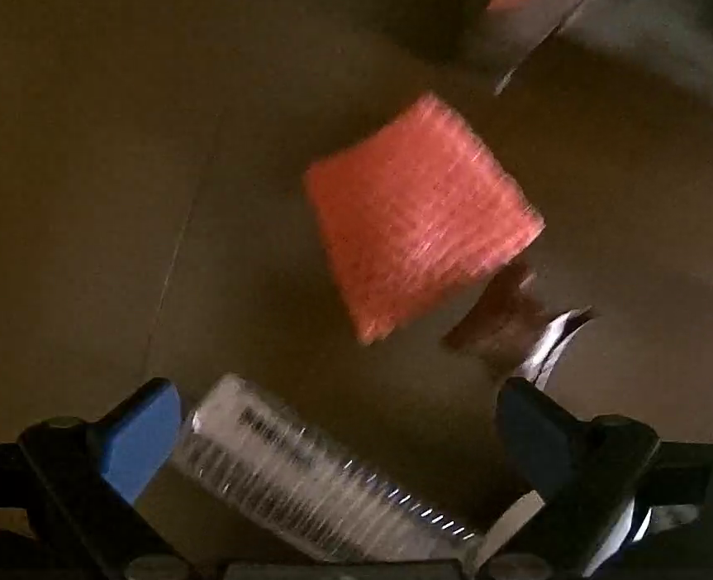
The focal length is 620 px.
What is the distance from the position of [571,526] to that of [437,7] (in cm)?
29.0

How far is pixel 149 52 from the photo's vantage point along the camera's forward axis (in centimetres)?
28.1

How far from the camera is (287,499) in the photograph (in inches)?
11.67

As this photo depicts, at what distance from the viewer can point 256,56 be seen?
288mm

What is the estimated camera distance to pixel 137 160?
0.28m

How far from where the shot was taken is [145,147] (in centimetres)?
28.3

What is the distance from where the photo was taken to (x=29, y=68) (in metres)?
0.27

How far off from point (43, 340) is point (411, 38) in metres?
0.24

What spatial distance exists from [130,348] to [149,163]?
0.09 meters

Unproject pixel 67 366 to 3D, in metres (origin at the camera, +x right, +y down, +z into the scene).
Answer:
(-0.142, 0.040, 0.282)

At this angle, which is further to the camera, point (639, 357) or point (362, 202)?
point (639, 357)

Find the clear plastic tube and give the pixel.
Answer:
[296, 476]

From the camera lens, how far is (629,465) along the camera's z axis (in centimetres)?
9.3

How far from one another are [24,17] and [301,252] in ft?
0.64

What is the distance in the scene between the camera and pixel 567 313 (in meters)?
0.31

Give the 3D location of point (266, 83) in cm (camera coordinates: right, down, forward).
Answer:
(-4.4, -10.1, 29.0)
